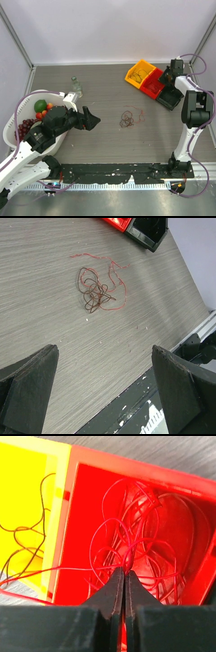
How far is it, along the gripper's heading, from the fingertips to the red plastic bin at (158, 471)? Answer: 25 millimeters
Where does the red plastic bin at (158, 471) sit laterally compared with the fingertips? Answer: 20 millimeters right
